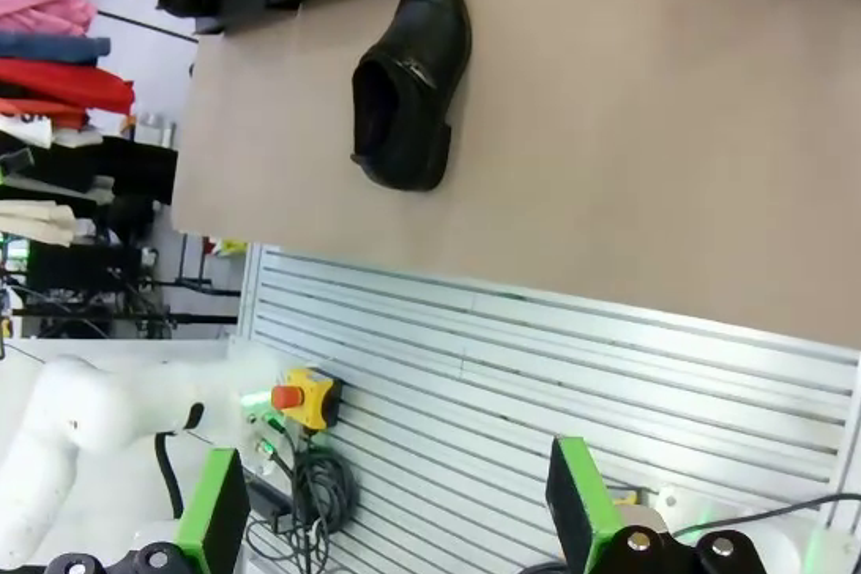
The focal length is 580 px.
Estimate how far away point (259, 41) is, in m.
0.859
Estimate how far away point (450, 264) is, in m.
0.597
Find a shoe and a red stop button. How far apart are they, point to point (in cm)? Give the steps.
Shoe: at (407, 79), depth ≈ 53.9 cm
Red stop button: at (289, 399), depth ≈ 84.0 cm
Offset in the image plane ≈ 40.6 cm
Depth offset = 84.0 - 53.9 = 30.1 cm
Straight-line distance = √(offset in the image plane² + depth offset²) = √(40.6² + 30.1²) = 50.5 cm
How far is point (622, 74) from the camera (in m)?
0.472
